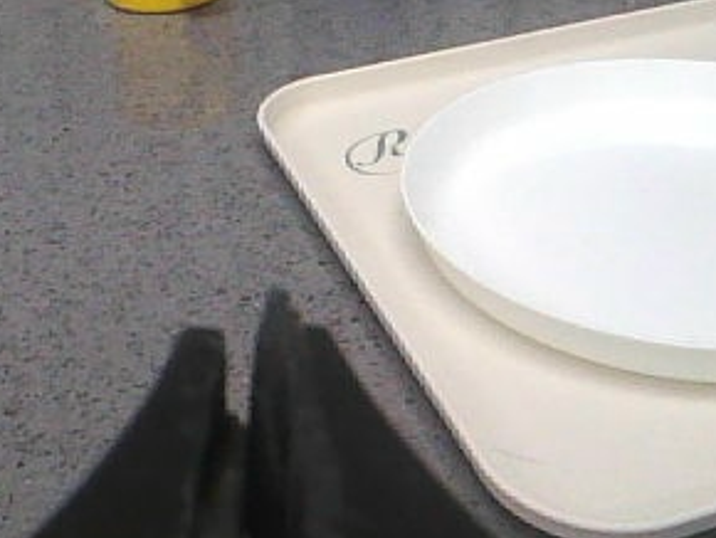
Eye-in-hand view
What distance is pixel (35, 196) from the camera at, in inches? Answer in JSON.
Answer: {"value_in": 18.3}
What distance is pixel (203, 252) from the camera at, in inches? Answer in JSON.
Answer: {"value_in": 16.8}
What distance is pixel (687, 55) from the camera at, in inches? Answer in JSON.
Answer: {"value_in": 21.4}
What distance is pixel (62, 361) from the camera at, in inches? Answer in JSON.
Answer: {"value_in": 14.9}
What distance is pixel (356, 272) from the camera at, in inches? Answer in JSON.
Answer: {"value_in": 15.5}
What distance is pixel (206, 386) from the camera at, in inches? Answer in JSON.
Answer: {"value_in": 4.3}
